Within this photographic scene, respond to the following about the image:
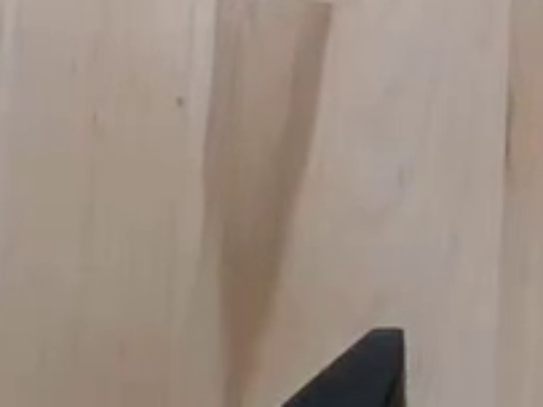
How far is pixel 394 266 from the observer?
0.770 ft

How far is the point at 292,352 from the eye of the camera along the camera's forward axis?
0.232 meters

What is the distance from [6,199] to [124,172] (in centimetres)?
2.9

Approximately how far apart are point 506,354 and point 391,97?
7.8cm

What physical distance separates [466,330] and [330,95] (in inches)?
2.94

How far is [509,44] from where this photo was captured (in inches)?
9.50

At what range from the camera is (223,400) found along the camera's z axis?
0.230 m

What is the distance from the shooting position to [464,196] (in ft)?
0.777

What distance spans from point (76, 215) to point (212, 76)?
0.165 feet

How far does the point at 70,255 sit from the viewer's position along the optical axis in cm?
23.2

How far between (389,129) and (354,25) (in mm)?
30

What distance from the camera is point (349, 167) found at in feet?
0.776

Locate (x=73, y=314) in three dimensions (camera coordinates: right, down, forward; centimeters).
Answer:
(-4.9, 2.8, 23.1)

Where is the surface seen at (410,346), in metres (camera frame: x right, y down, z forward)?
(0.038, 0.039, 0.233)

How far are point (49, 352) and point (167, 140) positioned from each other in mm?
61

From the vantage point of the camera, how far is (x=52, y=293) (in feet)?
0.760

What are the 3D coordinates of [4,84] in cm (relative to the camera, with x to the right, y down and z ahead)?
(-6.6, -3.0, 23.6)

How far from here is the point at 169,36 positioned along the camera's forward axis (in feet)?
0.782
